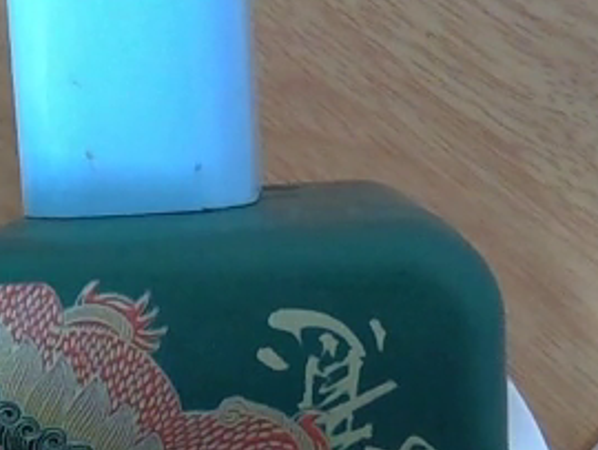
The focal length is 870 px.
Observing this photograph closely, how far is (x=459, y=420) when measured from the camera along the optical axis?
7.9 centimetres

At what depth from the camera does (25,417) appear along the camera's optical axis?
0.077m

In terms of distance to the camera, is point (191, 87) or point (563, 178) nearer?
point (191, 87)

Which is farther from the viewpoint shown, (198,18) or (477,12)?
(477,12)

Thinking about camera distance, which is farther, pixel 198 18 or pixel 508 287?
pixel 508 287

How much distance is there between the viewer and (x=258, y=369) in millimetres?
77

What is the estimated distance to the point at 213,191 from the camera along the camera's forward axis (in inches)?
3.61

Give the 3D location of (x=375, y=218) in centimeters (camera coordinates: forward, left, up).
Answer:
(8.1, -0.7, 0.1)

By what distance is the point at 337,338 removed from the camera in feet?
0.253

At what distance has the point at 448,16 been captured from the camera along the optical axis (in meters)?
0.159

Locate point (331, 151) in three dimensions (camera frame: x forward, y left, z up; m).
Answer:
(0.163, -0.006, 0.014)

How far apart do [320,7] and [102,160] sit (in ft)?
0.268

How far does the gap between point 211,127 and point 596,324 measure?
99 mm

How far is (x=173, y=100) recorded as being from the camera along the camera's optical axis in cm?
8.9

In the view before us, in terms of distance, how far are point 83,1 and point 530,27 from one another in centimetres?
9.5

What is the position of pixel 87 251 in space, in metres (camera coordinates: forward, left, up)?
(0.077, 0.019, -0.002)

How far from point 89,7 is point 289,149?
7.9cm

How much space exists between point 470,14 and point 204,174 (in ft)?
0.279

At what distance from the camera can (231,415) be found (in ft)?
0.252

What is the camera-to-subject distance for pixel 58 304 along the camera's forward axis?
0.248 feet

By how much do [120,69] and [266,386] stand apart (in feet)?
0.118
